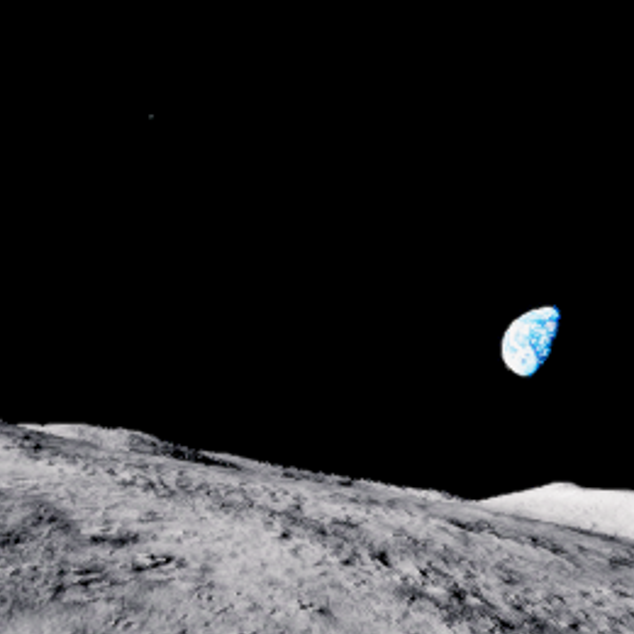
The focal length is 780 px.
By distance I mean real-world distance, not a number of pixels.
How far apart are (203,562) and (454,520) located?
3746 centimetres

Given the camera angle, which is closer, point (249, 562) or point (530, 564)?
point (249, 562)

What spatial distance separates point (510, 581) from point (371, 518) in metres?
17.3

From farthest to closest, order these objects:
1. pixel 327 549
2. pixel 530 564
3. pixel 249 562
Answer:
pixel 530 564, pixel 327 549, pixel 249 562

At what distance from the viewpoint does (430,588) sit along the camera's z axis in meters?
28.4

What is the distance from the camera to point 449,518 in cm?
6097

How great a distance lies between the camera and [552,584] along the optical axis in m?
35.2

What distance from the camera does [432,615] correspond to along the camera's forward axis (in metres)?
24.0

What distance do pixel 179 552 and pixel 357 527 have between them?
728 inches

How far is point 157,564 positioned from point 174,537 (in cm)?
574

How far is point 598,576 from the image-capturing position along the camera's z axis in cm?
4111

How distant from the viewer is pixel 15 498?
33.6 m

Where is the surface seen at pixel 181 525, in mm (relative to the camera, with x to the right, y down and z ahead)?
(-5907, 9356, 32899)

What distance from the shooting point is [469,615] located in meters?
25.1

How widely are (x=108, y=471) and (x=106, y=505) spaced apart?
63.6ft

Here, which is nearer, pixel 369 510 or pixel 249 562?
pixel 249 562

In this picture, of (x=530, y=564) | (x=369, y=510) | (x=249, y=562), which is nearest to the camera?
(x=249, y=562)

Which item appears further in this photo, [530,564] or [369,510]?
[369,510]

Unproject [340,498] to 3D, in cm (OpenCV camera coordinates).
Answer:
(169, 1489, 6182)

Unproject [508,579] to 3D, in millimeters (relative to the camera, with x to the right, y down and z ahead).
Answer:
(8026, 11543, 34187)

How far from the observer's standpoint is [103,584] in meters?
20.0

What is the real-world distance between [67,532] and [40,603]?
9.80 metres

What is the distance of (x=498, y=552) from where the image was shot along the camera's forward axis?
43.7 metres
